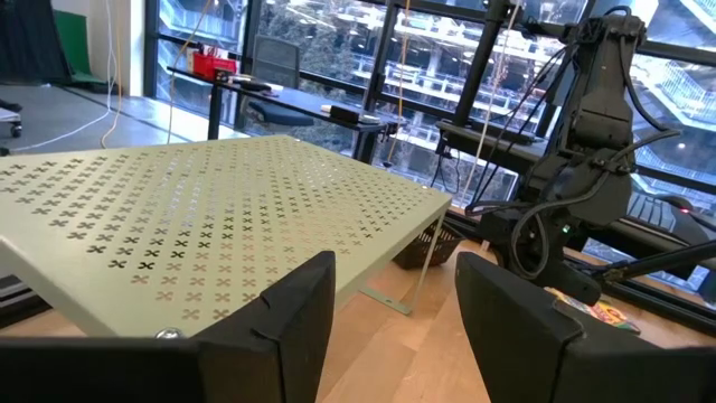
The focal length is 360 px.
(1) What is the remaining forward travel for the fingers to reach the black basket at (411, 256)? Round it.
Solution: About 38 cm.
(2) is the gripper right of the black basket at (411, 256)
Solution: No.
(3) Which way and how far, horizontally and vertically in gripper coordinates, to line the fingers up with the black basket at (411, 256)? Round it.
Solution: Right: 6 cm, down: 20 cm.
